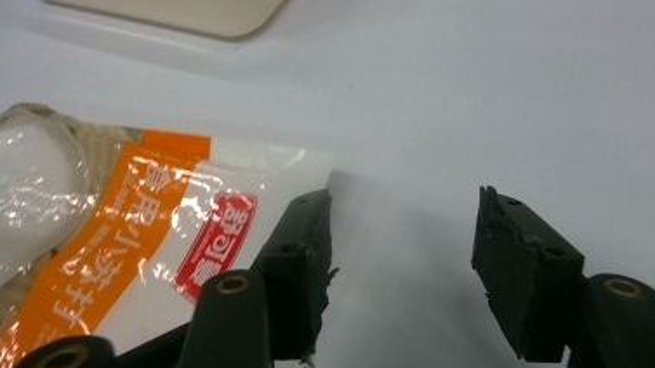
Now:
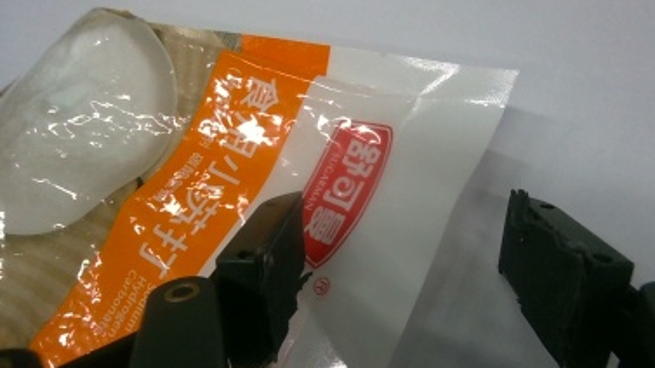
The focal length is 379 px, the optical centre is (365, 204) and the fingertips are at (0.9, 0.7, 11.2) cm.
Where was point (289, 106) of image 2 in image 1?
[178, 185]
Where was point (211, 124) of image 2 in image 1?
[117, 200]
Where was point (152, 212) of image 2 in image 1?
[64, 275]
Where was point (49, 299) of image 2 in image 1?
out of view
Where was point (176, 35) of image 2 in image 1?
[88, 131]
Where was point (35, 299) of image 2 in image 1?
out of view
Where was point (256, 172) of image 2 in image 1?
[153, 237]
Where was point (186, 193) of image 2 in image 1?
[95, 257]
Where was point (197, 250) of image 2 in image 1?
[101, 303]
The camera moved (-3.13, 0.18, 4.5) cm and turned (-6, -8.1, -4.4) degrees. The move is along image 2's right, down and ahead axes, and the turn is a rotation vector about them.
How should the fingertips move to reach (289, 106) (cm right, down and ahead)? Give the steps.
Match in image 1: (178, 185)
Lens distortion: small
Corrected for the turn = (178, 185) rotated by (6, 8.1, 4.4) degrees = (242, 135)
Shift in x = 242 - 289 = -47 px
Pixels from centre = 242 - 365 = -123 px
Depth = (focal length × move right - pixels from centre × move ahead) / shift = (379 × (-3.13) - (-123) × 4.5) / (-47) = (-1186.27 - (-553.5)) / (-47) = -632.77 / (-47) = 13.5 cm
Right of the camera = (x - centre x) × depth / focal length = (289 - 365) × 13.5 / 379 = -2.7 cm
Down from the camera = (y - centre y) × depth / focal length = (106 - 204) × 13.5 / 379 = -3.5 cm
Offset = (right, down, depth) - fingertips = (-2.7, -3.5, 13.5) - (0.9, 0.7, 11.2) = (-3.6, -4.2, 2.3) cm
Between the fingers? no
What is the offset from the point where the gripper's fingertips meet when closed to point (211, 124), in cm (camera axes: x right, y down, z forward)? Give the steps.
Match in image 1: (117, 200)
Lens distortion: small, but the shift is too small to rely on once the turn is undone
Depth by eye ≈ 14.8 cm
Right of the camera = (x - centre x) × depth / focal length = (211 - 365) × 14.8 / 379 = -6.0 cm
Down from the camera = (y - centre y) × depth / focal length = (124 - 204) × 14.8 / 379 = -3.1 cm
Offset = (right, down, depth) - fingertips = (-6.0, -3.1, 14.8) - (0.9, 0.7, 11.2) = (-6.9, -3.8, 3.6) cm
Between the fingers? no
